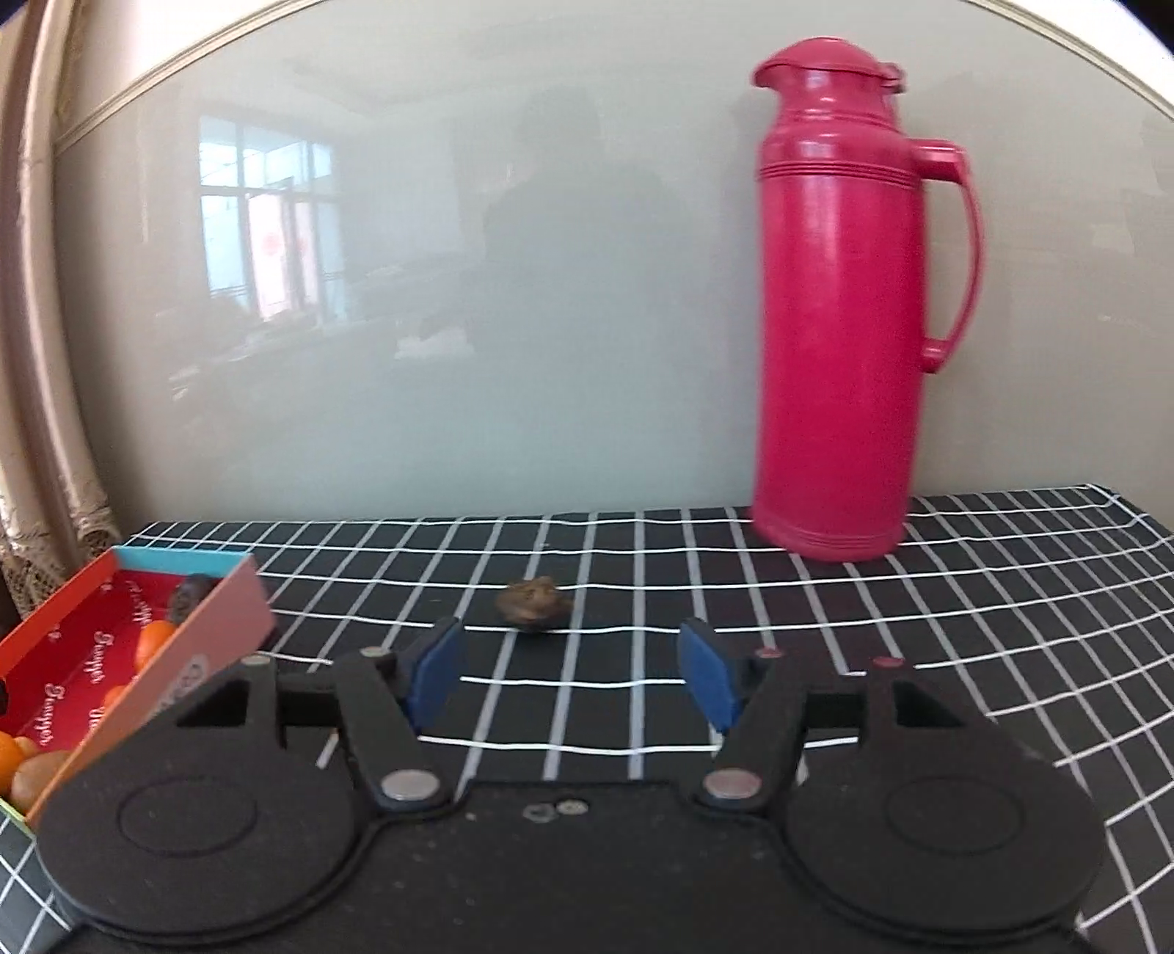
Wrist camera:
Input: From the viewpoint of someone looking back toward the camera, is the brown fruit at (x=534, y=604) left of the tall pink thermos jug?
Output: no
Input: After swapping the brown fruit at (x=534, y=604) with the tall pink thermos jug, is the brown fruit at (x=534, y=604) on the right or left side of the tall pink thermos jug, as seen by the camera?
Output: right
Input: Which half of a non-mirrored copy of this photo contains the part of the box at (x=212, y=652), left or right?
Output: left
